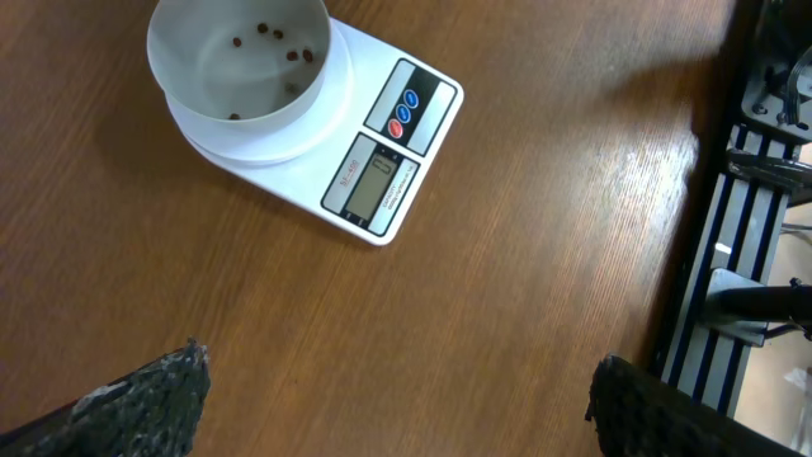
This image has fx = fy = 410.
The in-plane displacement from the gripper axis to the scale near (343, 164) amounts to 4.9 cm to the left and 2.4 cm down.
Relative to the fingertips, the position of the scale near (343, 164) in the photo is higher.
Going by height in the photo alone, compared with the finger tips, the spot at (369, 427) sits lower.
